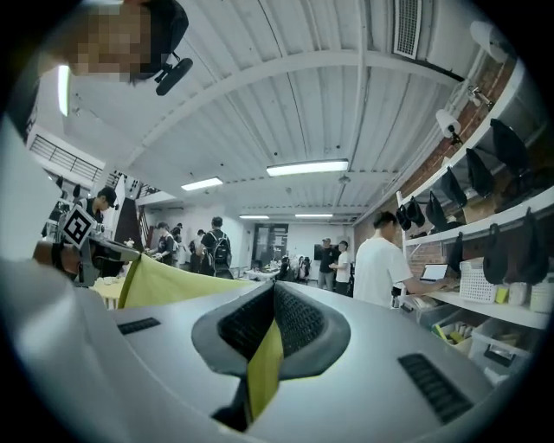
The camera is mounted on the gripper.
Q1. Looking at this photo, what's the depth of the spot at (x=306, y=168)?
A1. 1.80 m

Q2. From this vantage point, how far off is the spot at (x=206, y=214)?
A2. 4.63 m

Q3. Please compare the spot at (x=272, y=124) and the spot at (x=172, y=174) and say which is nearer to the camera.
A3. The spot at (x=272, y=124)

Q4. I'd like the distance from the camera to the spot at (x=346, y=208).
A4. 4.01 m

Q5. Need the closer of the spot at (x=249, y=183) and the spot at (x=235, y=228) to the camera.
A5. The spot at (x=249, y=183)

